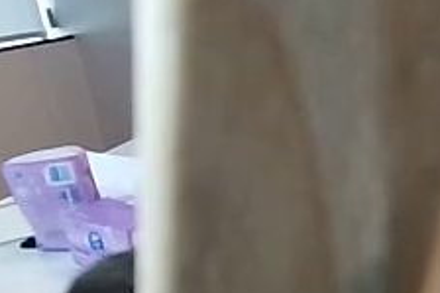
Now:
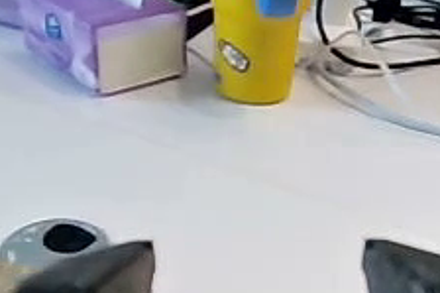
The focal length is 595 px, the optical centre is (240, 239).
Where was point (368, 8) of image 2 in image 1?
hidden
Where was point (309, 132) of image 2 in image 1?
hidden
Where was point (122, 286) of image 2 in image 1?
on the gripper
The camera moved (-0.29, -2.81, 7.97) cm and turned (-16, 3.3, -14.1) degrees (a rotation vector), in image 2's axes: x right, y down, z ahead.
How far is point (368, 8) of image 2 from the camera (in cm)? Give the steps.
Match in image 1: hidden, so can't triangulate
Depth by eye ≈ 70.3 cm
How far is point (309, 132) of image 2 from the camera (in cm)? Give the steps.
Match in image 1: hidden, so can't triangulate
Depth by eye ≈ 47.3 cm
